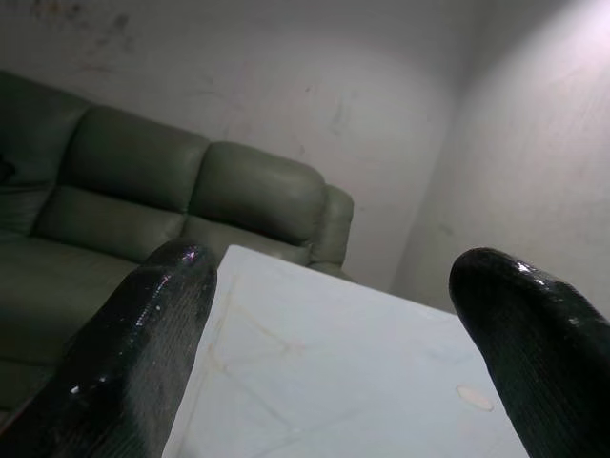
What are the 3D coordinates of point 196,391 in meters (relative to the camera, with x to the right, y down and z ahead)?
(-0.098, 0.143, 0.337)

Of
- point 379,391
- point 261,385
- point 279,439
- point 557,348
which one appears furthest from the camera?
point 379,391

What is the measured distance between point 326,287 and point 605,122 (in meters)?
0.808

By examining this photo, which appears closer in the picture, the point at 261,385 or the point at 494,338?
the point at 494,338

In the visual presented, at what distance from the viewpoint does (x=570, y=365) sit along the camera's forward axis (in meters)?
0.062

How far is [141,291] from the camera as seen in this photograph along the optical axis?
70 mm

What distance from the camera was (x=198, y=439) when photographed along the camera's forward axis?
0.287 metres

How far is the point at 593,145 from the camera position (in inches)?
37.38

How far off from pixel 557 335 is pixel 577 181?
1116 millimetres

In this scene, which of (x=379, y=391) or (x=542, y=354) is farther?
(x=379, y=391)

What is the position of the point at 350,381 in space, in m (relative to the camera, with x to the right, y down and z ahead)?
(0.050, 0.174, 0.439)

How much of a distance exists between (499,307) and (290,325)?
1.530 feet

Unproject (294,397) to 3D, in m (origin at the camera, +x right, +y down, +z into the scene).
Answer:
(-0.012, 0.165, 0.376)

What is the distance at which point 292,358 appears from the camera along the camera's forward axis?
447 mm

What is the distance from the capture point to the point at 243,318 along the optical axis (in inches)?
19.85

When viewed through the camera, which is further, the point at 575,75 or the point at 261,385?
the point at 575,75

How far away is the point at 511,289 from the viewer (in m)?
0.079

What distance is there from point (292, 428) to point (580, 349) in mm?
316

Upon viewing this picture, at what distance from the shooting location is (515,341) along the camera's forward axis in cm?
7.7

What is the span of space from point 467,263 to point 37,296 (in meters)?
0.997

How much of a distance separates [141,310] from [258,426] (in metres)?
0.299

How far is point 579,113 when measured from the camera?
1017mm

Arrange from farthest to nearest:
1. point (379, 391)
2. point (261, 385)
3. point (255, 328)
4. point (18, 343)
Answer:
point (18, 343), point (255, 328), point (379, 391), point (261, 385)
